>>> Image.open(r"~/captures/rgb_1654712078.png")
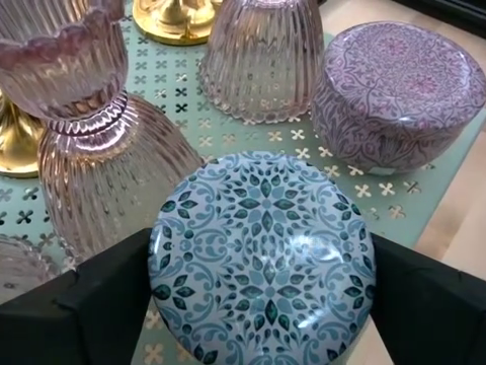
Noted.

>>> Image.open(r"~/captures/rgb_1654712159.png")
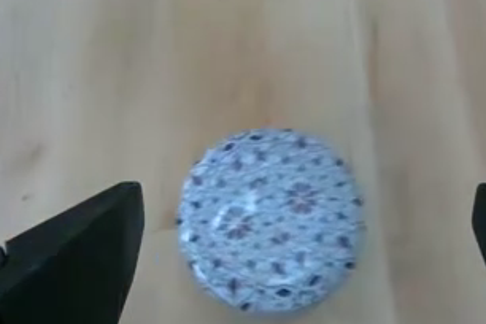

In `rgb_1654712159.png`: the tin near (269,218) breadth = 5.9cm.
